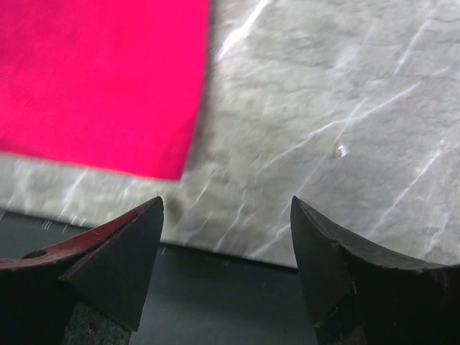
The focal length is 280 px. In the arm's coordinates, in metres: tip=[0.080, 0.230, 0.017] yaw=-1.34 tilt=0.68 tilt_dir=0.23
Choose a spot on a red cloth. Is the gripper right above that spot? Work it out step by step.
Red cloth: pixel (101, 77)
Where the gripper would land: (226, 200)
Gap right in the picture ≈ -0.064 m
Gap up in the picture ≈ 0.066 m
Picture right, in the arm's axes = (cos(yaw), sin(yaw)) = (cos(-1.34), sin(-1.34)) = (0.229, -0.973)
Picture up, in the arm's axes = (-sin(yaw), cos(yaw)) = (0.973, 0.229)
Move = gap right · picture right + gap up · picture up = -0.064 · (0.229, -0.973) + 0.066 · (0.973, 0.229) = (0.050, 0.077) m
Target = tip + move = (0.080, 0.230) + (0.050, 0.077) = (0.130, 0.307) m
Distance to move = √(0.050² + 0.077²) = 0.092 m
Lined up (within 0.02 m)? 0.092 ≥ 0.02, so no
